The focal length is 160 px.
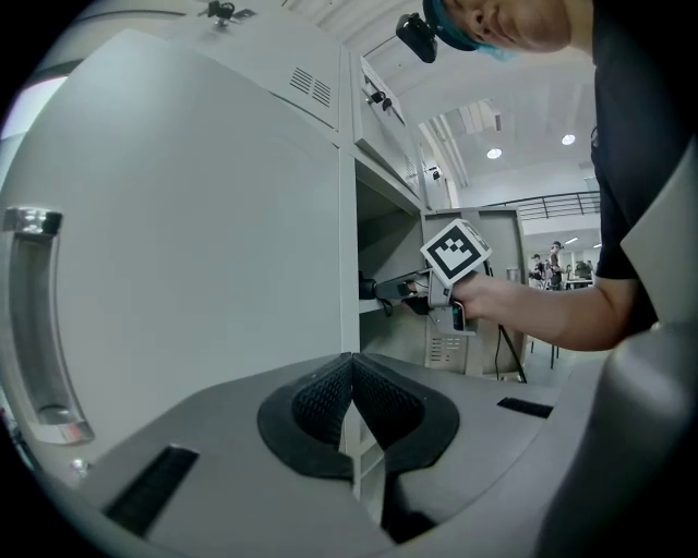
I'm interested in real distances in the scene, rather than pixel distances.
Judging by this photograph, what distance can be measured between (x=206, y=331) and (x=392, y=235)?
0.466 meters

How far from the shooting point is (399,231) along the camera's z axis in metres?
0.446

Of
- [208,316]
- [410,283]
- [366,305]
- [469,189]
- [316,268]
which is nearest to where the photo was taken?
[208,316]

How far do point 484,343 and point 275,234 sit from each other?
46.9 centimetres

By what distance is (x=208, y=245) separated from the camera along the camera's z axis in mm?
76

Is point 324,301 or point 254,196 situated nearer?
point 254,196

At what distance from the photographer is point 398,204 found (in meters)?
0.343

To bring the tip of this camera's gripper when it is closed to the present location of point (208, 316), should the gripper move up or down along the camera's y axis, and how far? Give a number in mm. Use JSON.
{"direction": "up", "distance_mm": 31}

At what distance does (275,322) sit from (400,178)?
344 mm

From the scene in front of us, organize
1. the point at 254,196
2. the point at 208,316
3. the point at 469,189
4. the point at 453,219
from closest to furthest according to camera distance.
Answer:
1. the point at 208,316
2. the point at 254,196
3. the point at 453,219
4. the point at 469,189

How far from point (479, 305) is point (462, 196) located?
624.7cm

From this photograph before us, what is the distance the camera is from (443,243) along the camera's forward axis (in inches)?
7.78

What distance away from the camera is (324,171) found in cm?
16.1

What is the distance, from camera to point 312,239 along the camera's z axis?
146 millimetres

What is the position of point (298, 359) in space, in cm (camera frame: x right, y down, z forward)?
(-4.4, 6.8, 12.5)

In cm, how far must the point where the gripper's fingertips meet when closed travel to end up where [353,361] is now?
1.5

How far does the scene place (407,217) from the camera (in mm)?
428

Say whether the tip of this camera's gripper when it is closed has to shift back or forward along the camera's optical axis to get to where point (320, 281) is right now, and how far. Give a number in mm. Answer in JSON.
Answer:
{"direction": "forward", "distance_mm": 42}

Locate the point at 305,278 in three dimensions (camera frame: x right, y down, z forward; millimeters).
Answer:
(-38, 1, 138)

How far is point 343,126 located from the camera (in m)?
0.192

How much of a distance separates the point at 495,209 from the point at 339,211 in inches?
15.61

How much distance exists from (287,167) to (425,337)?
0.441m

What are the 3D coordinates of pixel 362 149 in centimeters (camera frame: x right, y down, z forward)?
(1.9, -20.3, 22.2)

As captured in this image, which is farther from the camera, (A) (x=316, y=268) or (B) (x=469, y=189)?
(B) (x=469, y=189)

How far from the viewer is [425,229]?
0.390 m

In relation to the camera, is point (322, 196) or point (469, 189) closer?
point (322, 196)

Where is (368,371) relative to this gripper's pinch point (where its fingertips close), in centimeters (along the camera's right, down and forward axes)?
(0.2, 0.1, -2.3)
